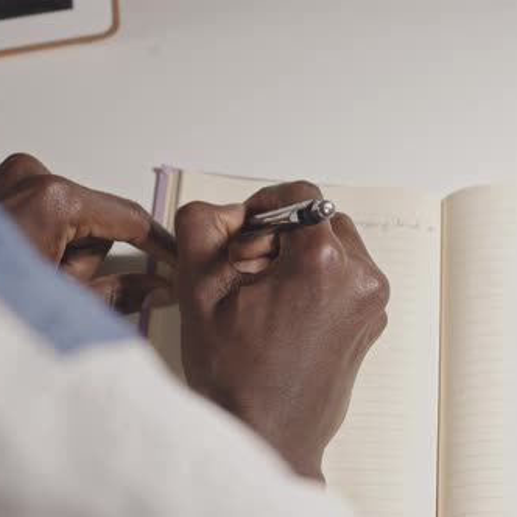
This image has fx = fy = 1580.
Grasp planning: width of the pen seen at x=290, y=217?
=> 1.0 cm
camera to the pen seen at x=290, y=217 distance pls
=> 70.3 cm
